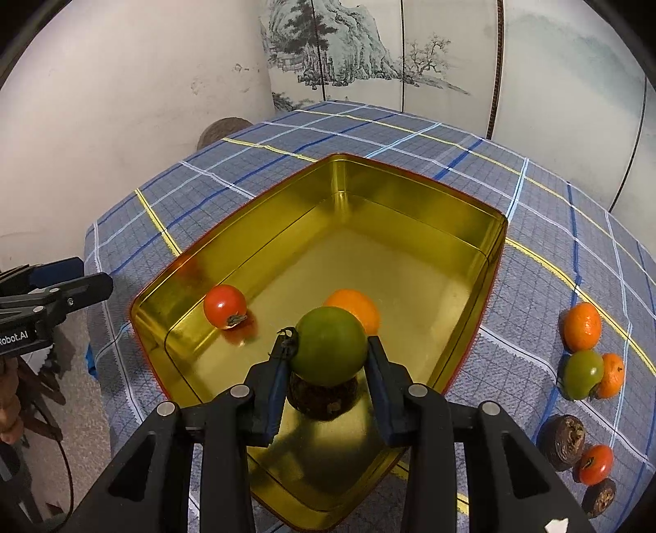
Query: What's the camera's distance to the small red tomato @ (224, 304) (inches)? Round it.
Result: about 6 in
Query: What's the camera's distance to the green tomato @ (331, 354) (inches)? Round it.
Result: about 4 in
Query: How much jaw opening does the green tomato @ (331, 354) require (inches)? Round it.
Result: about 1 in
